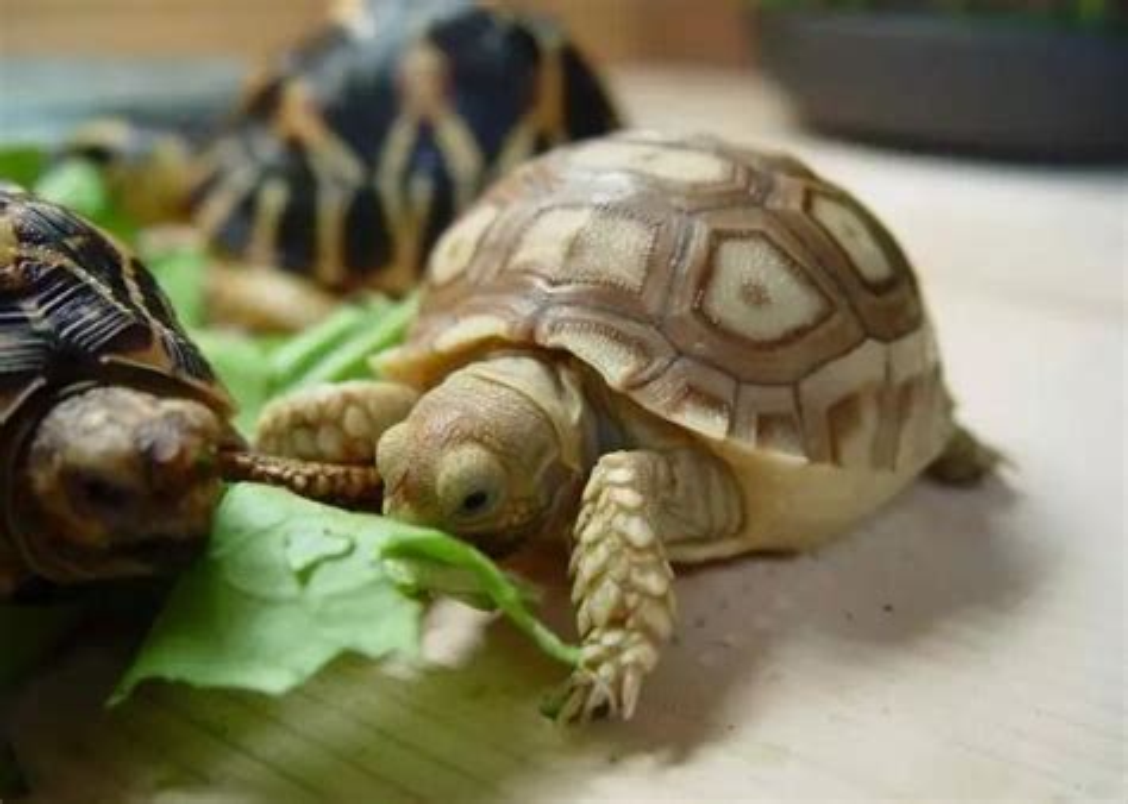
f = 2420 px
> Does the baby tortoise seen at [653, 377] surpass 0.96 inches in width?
Yes.
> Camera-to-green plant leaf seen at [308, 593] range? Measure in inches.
7.5 inches.
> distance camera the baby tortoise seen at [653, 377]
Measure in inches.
8.3 inches.
